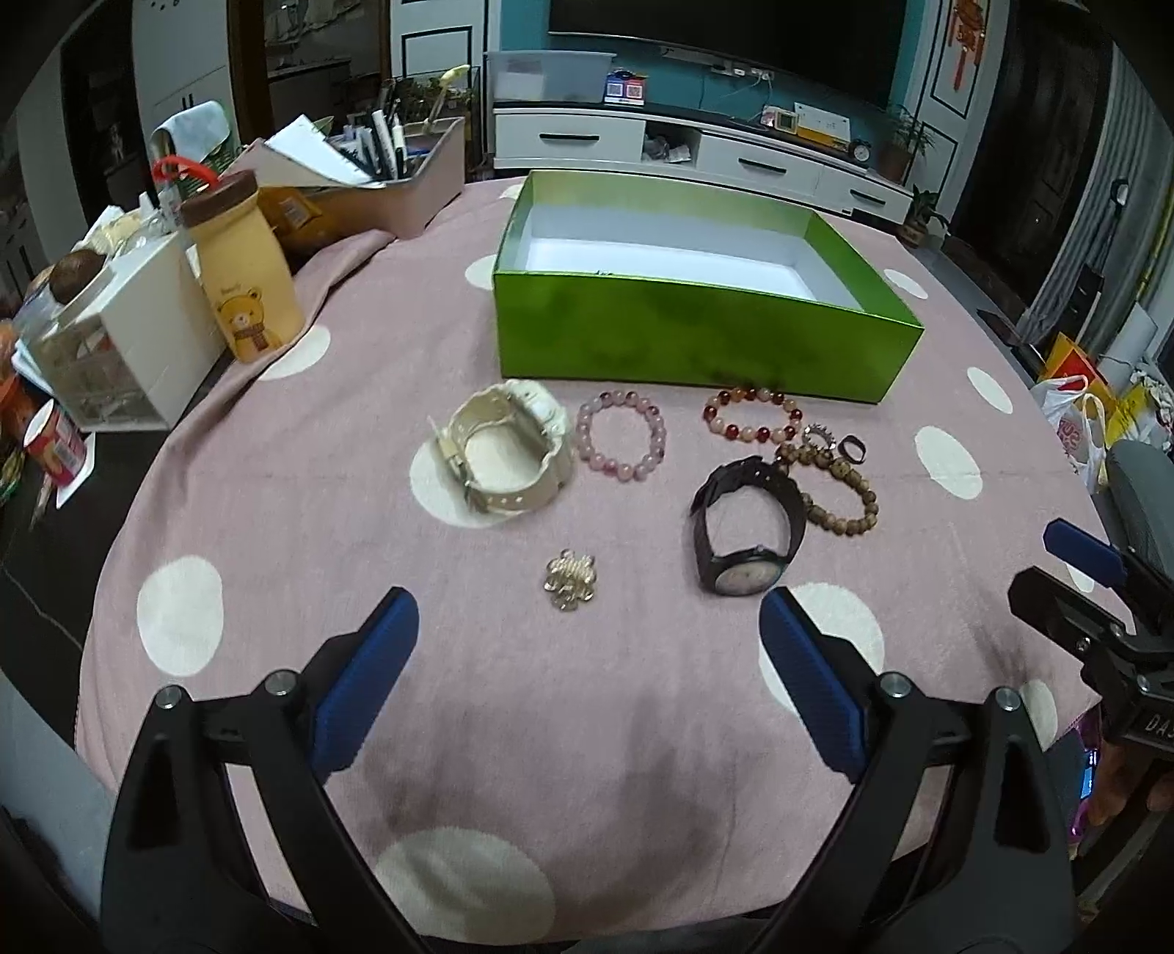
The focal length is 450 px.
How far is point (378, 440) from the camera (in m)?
0.233
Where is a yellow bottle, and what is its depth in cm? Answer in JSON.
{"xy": [246, 279], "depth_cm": 22.7}
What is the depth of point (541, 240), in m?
0.384
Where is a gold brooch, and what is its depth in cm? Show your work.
Position in the image: (569, 584)
Edges: (546, 577), (593, 584)
Apparent size = sqrt((593 - 546)^2 + (584 - 577)^2) = 48 px
Physical size ≈ 2.0 cm
Depth = focal length * physical size / apparent size = 450 * 2.0 / 48 = 18.8 cm
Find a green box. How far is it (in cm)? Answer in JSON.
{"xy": [605, 303], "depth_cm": 22.6}
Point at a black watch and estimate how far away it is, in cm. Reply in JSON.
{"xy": [748, 571], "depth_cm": 17.9}
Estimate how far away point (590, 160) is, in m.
1.538
